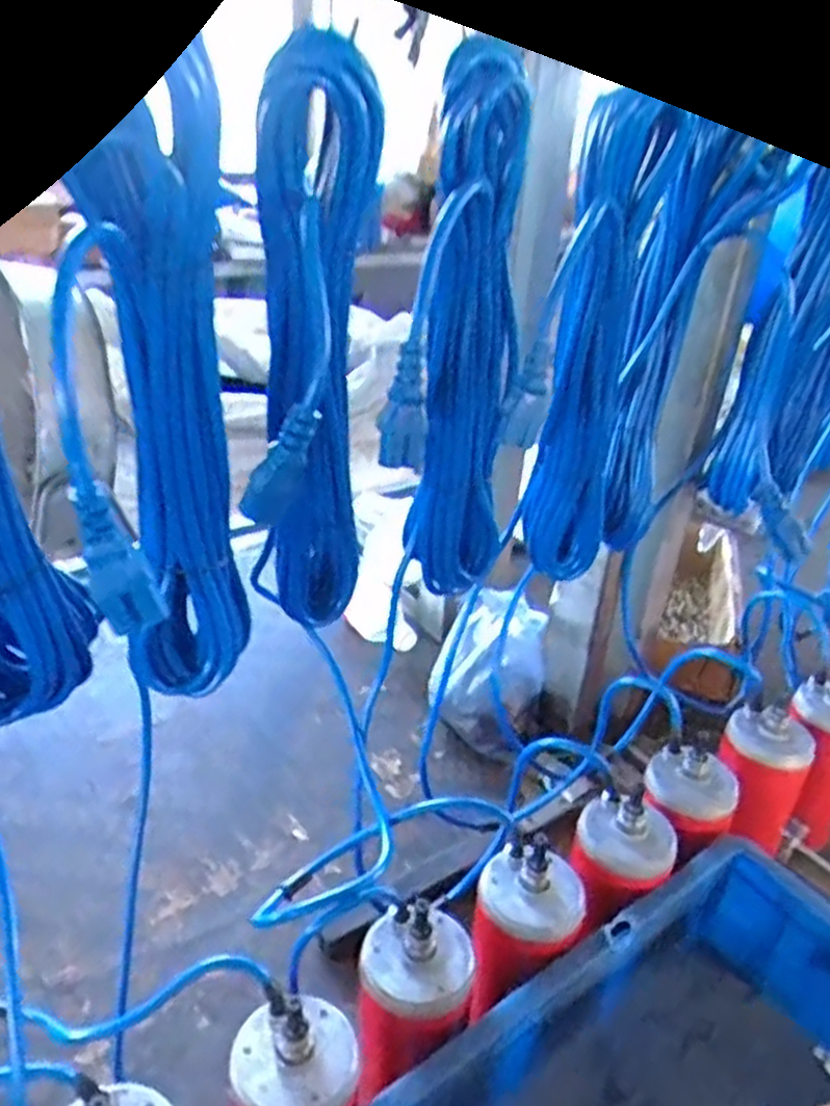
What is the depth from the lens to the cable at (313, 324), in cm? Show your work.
Edge pixels: (324, 29), (306, 626)
Actual size across the line of sight ≈ 34.9 cm
Size in the image = sqrt((324 - 306)^2 + (626 - 29)^2) = 597 px
Focal length ≈ 810 px
Depth = focal length * actual size / size in the image = 810 * 34.9 / 597 = 47.4 cm
